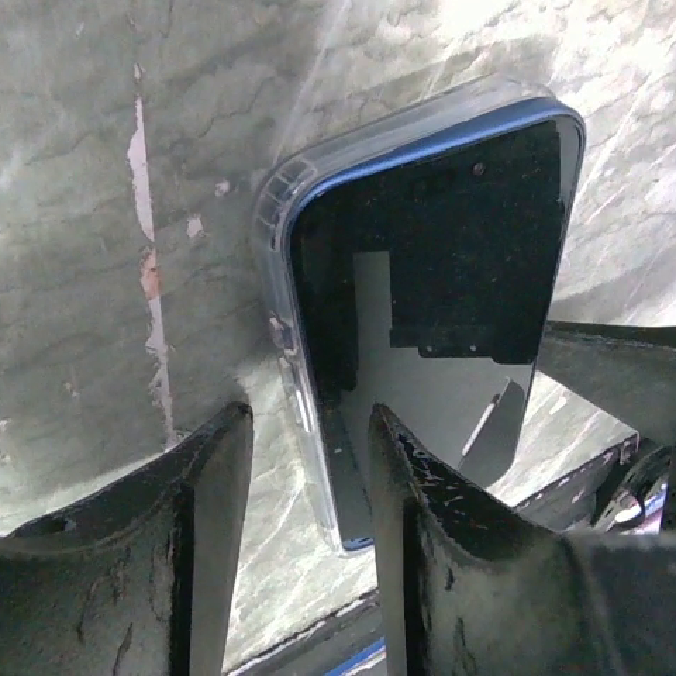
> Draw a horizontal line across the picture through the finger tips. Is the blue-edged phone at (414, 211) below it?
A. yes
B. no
B
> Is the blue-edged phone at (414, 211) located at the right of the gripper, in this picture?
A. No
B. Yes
B
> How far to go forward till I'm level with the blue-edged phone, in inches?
0.6 in
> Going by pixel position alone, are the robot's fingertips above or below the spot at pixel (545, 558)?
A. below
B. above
B
